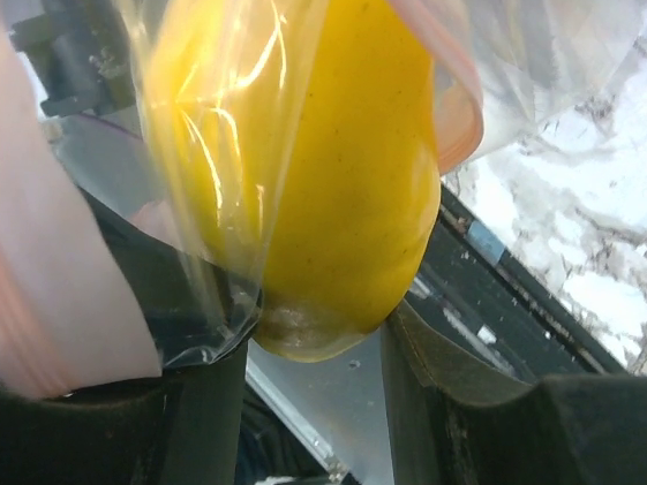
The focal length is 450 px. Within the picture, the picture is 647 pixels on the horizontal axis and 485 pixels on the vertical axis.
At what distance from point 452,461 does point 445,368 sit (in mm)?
21

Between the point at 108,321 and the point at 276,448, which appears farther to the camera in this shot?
the point at 276,448

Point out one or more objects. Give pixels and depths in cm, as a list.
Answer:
- zip-top bag (212, 107): 6.9 cm

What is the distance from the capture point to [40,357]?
0.221 feet

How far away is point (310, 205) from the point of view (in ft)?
0.257

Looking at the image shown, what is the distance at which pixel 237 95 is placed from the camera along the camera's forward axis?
6.8 cm

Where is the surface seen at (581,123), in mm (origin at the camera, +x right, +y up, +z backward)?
(150, 69, -255)

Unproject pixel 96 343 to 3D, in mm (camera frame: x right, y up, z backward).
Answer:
(-35, -16, -71)

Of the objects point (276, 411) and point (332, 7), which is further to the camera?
point (276, 411)

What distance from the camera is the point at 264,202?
0.252 ft

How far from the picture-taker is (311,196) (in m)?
0.077

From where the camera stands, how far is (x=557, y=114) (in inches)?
10.22

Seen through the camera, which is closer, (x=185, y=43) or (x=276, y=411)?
(x=185, y=43)

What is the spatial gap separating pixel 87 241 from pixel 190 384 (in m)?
0.033

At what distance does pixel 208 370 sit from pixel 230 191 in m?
0.041

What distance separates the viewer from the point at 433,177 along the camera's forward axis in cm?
8.5

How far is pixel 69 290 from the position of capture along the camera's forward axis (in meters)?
0.067
